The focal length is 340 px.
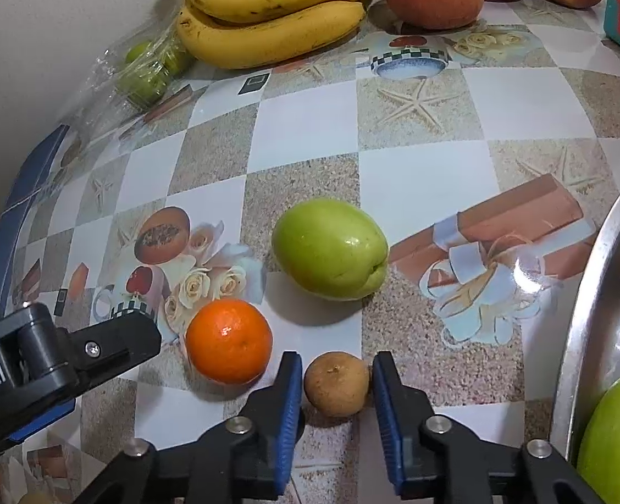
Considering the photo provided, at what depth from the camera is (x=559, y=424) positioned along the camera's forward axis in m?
0.07

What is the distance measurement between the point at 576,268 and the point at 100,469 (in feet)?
0.97

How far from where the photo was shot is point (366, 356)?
0.13 meters

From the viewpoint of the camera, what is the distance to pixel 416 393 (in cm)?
9.0

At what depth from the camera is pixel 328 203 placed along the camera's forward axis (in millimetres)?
128

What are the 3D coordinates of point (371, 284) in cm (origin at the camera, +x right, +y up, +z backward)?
(2.3, -1.2, -12.4)

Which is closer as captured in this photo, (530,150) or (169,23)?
(530,150)

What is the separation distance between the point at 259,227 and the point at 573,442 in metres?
0.17

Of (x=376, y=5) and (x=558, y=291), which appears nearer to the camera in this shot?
(x=558, y=291)

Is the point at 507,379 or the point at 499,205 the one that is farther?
the point at 499,205

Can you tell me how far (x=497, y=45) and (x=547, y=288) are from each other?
0.552 feet

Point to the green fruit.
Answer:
[330, 249]

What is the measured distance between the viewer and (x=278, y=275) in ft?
0.53

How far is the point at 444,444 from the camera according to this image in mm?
65

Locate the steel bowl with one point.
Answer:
[609, 249]

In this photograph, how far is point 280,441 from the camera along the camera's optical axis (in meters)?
0.07

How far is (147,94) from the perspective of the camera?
0.28m

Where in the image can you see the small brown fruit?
(336, 390)

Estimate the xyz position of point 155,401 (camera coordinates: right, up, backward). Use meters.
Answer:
(-0.089, -0.082, -0.162)

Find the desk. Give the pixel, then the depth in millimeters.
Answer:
(418, 183), 151 millimeters

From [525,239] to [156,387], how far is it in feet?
0.66
